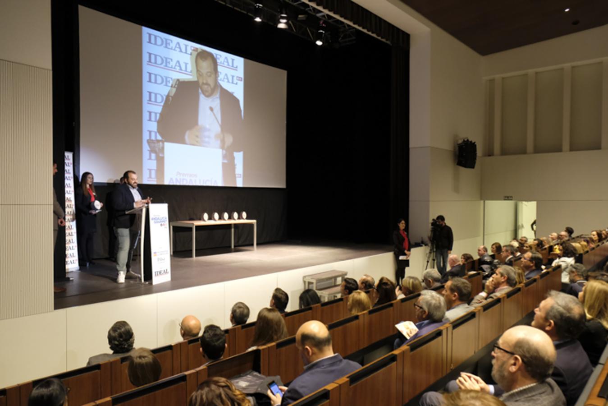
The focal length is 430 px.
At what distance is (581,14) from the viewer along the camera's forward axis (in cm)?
894

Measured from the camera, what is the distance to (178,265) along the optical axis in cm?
657

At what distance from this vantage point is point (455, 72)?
10.1 meters

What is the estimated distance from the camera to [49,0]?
3.96 metres

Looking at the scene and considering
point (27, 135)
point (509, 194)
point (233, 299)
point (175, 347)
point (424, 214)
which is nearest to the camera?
point (175, 347)

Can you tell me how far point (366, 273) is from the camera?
752 cm

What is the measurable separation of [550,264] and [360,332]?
11.9 ft

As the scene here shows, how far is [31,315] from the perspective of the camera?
12.3 feet

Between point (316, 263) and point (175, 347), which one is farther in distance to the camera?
point (316, 263)

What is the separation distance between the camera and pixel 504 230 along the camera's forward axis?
12.4m

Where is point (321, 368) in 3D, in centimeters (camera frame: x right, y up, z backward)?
(9, -80, -207)

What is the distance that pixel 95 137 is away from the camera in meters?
6.91

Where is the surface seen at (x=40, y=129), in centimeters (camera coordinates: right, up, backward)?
(-240, 67, -388)

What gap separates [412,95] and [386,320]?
22.9ft

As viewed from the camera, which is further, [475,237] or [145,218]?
[475,237]

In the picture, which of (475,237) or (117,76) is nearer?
(117,76)

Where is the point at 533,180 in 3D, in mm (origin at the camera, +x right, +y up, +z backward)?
(5654, 550, -10516)

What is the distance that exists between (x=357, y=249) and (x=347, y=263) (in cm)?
173

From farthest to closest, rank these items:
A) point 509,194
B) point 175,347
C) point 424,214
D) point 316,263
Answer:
point 509,194
point 424,214
point 316,263
point 175,347

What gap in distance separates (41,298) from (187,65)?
216 inches

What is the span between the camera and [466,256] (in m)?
6.41

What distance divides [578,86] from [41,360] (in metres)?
11.6

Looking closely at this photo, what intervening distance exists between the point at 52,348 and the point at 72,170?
10.5ft
